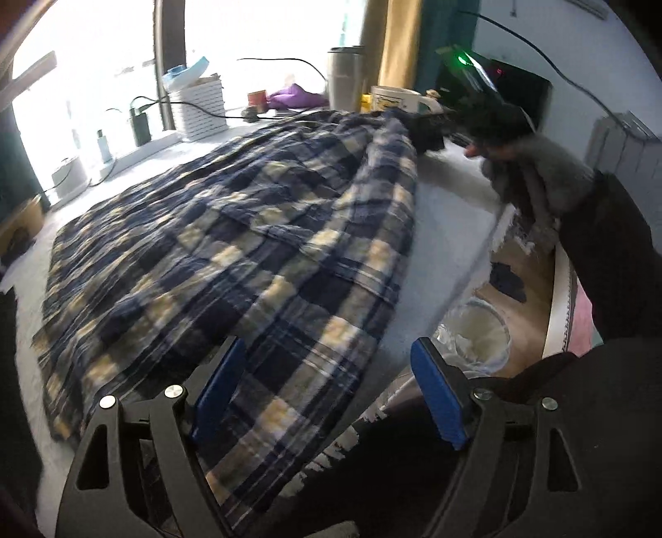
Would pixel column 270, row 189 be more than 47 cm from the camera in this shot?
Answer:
no
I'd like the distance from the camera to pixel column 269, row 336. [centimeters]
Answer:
approx. 12.2 cm
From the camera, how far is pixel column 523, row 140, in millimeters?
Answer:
approx. 163 mm
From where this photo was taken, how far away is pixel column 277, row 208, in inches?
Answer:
approx. 7.2 in
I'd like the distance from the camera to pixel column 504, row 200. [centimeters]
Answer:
approx. 21.9 cm
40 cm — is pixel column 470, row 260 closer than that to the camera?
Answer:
yes
